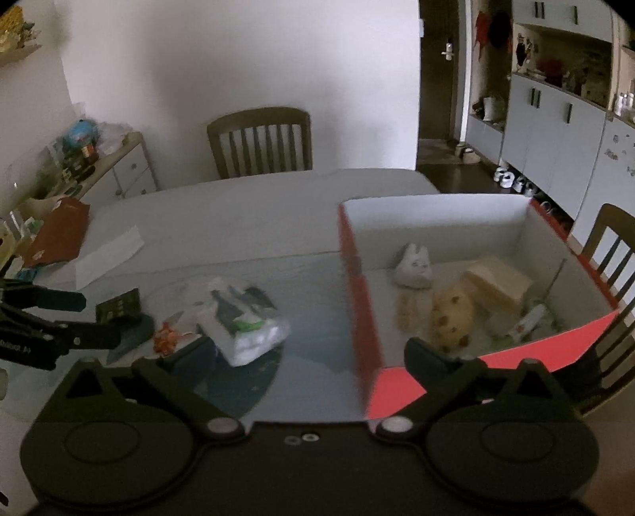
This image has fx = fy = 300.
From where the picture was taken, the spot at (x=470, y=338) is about 296 mm away.
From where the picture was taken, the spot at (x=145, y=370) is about 78 mm away.
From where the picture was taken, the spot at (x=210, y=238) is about 484 mm away.
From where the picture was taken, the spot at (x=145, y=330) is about 348 mm away.
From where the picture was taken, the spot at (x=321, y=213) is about 508 mm away.
